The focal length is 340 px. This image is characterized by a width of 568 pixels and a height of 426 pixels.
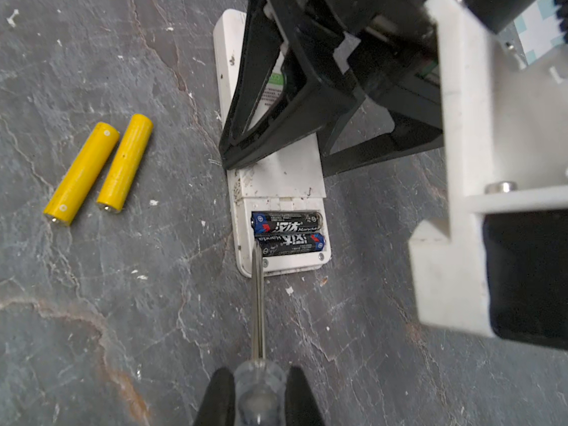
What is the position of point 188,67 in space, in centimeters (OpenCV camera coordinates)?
(-5.3, -7.5, 17.9)

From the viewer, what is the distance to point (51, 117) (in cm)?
13.6

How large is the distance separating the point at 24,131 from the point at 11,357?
0.265 ft

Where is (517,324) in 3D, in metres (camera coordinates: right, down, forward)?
(0.058, 0.026, 0.090)

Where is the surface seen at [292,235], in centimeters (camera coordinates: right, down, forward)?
(0.3, 1.1, 17.7)

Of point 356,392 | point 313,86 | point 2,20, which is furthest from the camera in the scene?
point 356,392

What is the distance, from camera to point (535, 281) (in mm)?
87

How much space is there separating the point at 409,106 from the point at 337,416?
153 millimetres

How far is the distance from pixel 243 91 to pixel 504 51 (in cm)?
9.7

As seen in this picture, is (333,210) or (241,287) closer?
(241,287)

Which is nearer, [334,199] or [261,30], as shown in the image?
[261,30]

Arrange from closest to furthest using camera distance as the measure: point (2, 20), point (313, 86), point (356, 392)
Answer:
point (313, 86)
point (2, 20)
point (356, 392)

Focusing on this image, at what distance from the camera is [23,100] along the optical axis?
0.131 metres

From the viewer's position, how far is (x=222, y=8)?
0.662 ft

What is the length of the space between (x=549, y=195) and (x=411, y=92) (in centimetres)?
5.5

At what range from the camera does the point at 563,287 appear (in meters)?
0.084

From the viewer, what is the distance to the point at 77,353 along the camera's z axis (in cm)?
12.6

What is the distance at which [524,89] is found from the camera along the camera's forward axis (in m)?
0.100

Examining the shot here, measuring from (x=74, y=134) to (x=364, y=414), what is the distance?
203mm

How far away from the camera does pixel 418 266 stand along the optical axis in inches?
4.21

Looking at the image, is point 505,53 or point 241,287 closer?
point 505,53

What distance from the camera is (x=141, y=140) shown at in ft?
0.484
